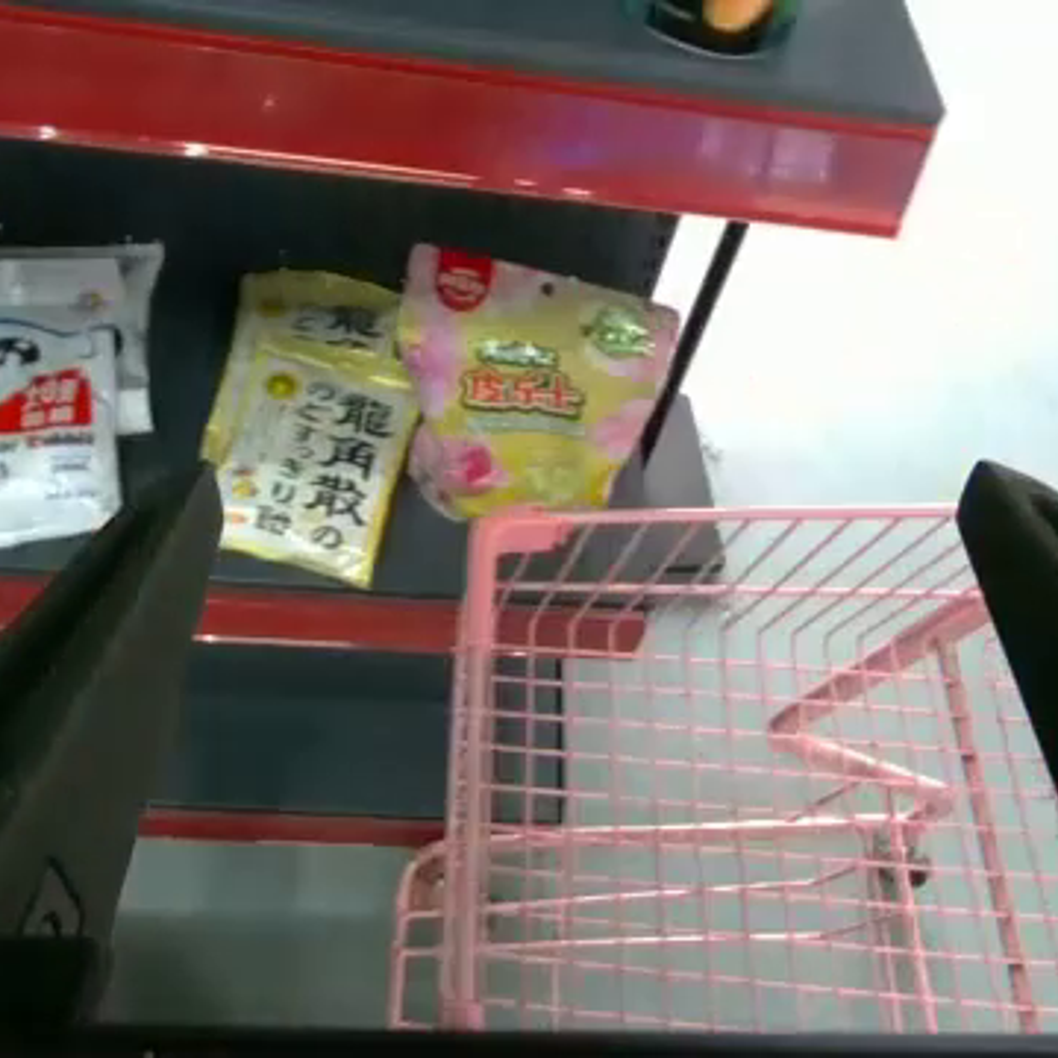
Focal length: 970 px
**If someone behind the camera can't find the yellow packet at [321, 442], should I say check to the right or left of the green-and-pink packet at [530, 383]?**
Left.

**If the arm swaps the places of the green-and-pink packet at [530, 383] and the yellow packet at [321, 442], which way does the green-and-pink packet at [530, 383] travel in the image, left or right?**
Left.

